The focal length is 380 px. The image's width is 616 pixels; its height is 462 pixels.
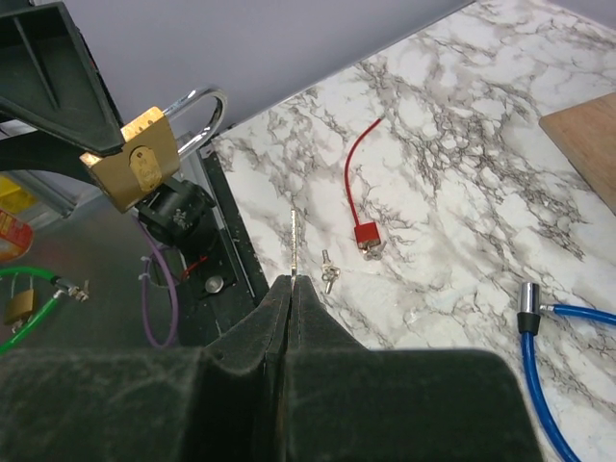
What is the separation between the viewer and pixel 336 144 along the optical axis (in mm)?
676

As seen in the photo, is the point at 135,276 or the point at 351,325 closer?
the point at 351,325

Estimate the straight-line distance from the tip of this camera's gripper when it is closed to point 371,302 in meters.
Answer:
0.382

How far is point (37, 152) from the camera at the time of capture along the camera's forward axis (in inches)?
9.97

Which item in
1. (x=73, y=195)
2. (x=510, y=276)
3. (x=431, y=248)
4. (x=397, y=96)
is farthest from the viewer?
(x=73, y=195)

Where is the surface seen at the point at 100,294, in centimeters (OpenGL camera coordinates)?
(-36.0, -10.5, -64.3)

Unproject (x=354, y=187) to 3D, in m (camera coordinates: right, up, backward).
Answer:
(0.072, 0.075, -0.617)

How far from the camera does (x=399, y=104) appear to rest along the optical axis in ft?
2.244

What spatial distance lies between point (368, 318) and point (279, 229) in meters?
0.207

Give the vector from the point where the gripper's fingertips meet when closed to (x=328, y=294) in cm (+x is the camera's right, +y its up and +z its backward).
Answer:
(3.2, -6.6, -38.6)

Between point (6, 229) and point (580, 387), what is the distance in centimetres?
93.0

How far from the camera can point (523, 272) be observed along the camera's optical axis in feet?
1.570

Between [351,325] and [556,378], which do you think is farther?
[351,325]

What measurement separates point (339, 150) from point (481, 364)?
65.4 centimetres

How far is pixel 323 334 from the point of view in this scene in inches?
3.41

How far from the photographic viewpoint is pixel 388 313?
0.499 m

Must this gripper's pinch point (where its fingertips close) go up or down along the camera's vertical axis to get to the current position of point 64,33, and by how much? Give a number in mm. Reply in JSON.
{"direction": "up", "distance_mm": 126}

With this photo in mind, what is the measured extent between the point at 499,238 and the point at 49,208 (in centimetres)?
86.6

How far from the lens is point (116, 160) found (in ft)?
0.662

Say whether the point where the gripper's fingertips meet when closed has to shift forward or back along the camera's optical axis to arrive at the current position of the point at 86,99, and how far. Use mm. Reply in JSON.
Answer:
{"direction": "forward", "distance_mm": 47}

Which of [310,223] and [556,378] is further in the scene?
[310,223]

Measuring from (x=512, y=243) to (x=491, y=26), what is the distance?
47.9 cm

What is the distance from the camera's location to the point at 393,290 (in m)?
0.513

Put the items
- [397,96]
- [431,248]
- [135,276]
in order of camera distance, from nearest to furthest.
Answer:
[431,248] < [135,276] < [397,96]

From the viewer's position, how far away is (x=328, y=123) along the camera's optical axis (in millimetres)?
708

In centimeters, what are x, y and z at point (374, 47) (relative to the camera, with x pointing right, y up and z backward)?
(14.1, 40.7, -82.4)

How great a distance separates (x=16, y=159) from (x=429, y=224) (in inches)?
18.73
